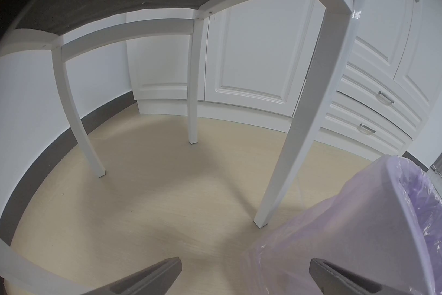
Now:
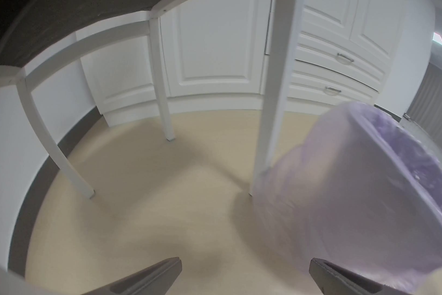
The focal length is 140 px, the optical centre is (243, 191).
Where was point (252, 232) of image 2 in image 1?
[243, 262]
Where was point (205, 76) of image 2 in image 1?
[242, 88]
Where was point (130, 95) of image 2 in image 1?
[166, 89]
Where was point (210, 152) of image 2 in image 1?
[227, 166]
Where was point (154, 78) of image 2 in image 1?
[189, 79]
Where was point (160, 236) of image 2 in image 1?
[152, 238]
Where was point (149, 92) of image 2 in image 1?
[183, 91]
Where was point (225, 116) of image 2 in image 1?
[252, 132]
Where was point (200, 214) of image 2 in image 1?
[197, 228]
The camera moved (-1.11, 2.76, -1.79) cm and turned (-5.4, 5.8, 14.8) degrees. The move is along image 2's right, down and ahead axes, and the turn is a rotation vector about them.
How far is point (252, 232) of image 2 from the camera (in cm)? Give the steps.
Match in image 1: (243, 262)
Lens distortion: too large to triangulate
Estimated depth ≈ 28.0 cm
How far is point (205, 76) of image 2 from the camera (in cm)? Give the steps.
Match in image 1: (242, 88)
Lens distortion: too large to triangulate
Estimated depth ≈ 47.5 cm
